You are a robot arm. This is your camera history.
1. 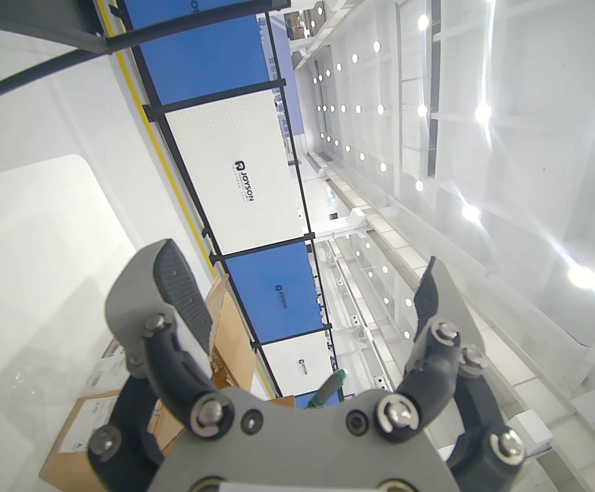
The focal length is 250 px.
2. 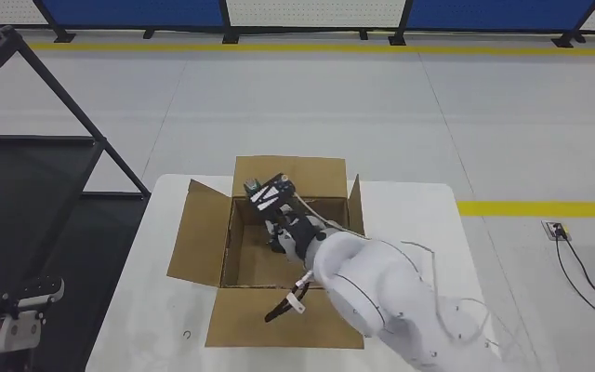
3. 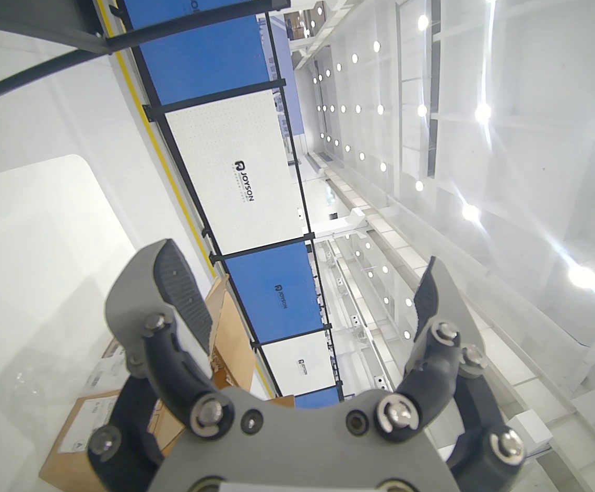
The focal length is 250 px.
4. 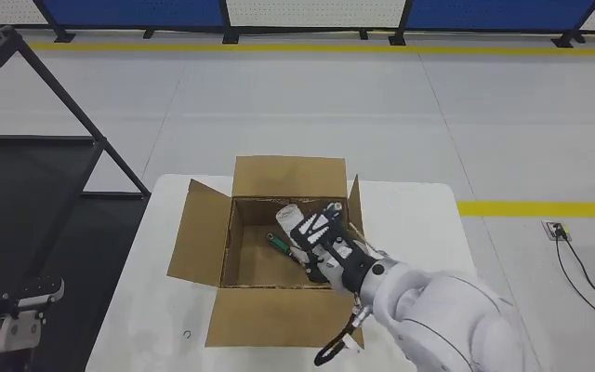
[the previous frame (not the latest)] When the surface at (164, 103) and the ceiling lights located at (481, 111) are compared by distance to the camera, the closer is the surface at (164, 103).
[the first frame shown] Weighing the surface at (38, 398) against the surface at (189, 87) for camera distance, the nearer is the surface at (38, 398).
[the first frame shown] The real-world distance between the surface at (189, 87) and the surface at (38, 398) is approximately 2.54 m.
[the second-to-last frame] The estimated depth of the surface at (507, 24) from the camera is 2.52 m.
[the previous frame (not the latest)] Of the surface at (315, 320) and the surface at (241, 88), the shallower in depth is the surface at (241, 88).
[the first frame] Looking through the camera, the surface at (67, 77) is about 1.35 m away.
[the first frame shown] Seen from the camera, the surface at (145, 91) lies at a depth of 2.23 m.
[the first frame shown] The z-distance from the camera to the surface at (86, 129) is 1.47 m.
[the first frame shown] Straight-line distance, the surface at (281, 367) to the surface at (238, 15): 4.33 m.
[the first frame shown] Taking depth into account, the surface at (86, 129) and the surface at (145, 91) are 1.04 m apart.
